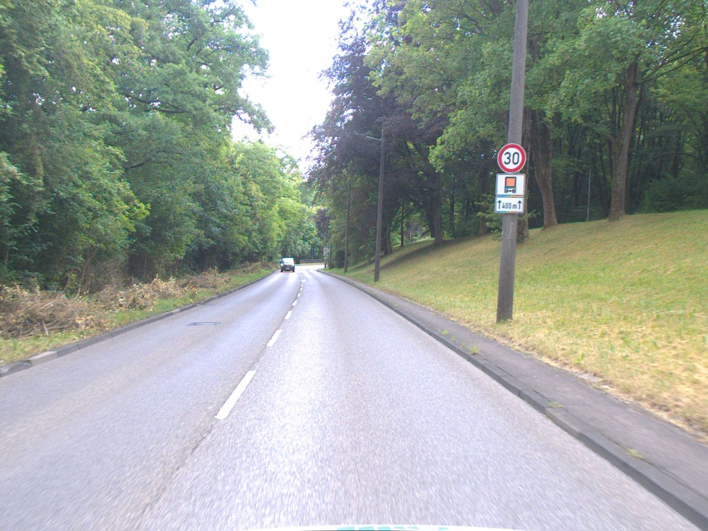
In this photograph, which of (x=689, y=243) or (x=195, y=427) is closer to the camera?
(x=195, y=427)

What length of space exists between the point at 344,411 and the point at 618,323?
6415 millimetres

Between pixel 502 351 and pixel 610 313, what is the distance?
3.05 m

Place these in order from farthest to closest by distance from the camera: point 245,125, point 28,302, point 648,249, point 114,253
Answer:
point 245,125
point 114,253
point 648,249
point 28,302

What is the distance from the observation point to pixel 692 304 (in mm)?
12464

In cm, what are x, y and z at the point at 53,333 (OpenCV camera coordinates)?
(-539, 116, 1281)

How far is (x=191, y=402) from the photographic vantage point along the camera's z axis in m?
7.78

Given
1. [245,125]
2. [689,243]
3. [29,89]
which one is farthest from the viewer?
[245,125]

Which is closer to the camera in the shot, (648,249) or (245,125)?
(648,249)

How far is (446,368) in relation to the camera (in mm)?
10384

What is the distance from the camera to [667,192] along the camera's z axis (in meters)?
41.8

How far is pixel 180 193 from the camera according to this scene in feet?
100

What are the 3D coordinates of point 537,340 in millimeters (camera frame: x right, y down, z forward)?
(3165, 1235, 12296)

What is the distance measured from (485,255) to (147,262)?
17535 millimetres

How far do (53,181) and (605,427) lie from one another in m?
13.8

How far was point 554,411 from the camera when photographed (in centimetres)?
721

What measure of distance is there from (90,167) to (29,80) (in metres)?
3.42

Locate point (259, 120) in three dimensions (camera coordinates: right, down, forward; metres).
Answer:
(-5.39, -7.94, 40.96)

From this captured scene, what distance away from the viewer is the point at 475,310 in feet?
60.4

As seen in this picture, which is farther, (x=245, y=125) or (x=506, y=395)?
(x=245, y=125)

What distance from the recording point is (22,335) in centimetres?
1304

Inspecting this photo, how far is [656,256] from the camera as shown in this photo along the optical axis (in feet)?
61.2

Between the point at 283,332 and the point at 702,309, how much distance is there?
8.27 meters
